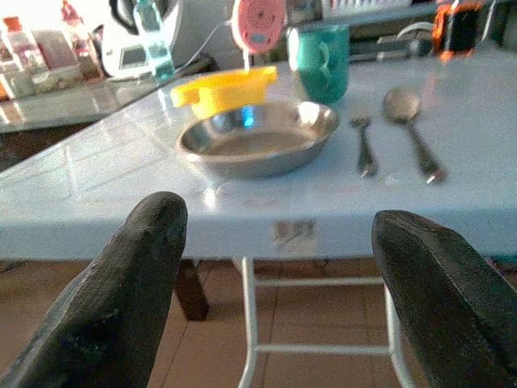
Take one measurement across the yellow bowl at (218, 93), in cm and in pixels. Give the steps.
Real span: about 14.4 cm
Endpoints: (175, 105), (276, 78)
Apparent span = sqrt((276 - 175)^2 + (105 - 78)^2) = 105 px
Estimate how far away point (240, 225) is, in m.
0.26
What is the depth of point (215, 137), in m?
0.38
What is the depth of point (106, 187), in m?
0.34
